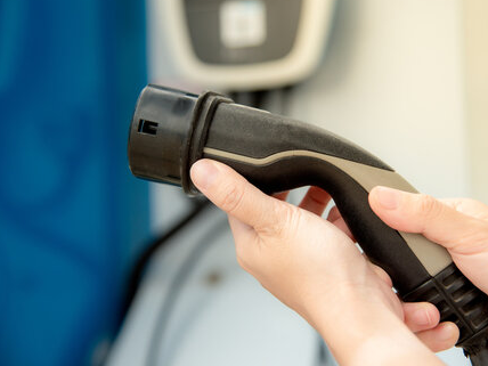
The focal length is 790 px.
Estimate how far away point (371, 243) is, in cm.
48.5
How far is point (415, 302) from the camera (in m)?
0.486
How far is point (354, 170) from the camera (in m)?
0.472
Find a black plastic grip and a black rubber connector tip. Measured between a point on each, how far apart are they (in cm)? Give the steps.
Black plastic grip: at (285, 168), depth ≈ 46.2 cm
Black rubber connector tip: at (169, 133), depth ≈ 45.2 cm
Offset in the image plane ≈ 7.0 cm
Depth offset = 46.2 - 45.2 = 1.0 cm
Distance = √(offset in the image plane² + depth offset²) = √(7.0² + 1.0²) = 7.1 cm
